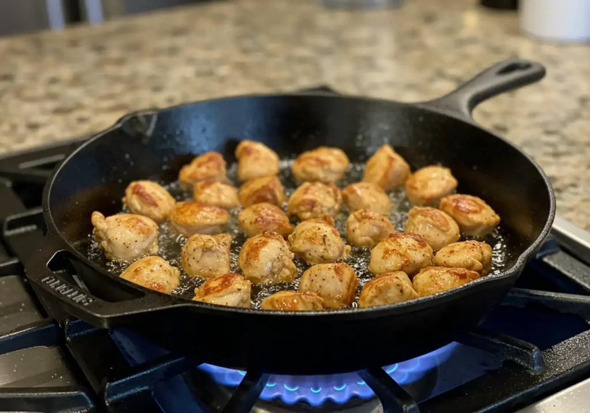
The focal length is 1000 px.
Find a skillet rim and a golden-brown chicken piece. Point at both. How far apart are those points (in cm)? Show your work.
Skillet rim: at (343, 311), depth ≈ 49.9 cm
Golden-brown chicken piece: at (125, 235), depth ≈ 64.2 cm
Offset across the image ≈ 13.7 cm
Depth offset = 64.2 - 49.9 = 14.3 cm
Straight-line distance = sqrt(offset across the image^2 + depth offset^2) = sqrt(13.7^2 + 14.3^2) = 19.8 cm
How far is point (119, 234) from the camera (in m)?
0.643
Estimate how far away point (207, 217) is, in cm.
67.6
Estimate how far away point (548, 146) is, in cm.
81.7
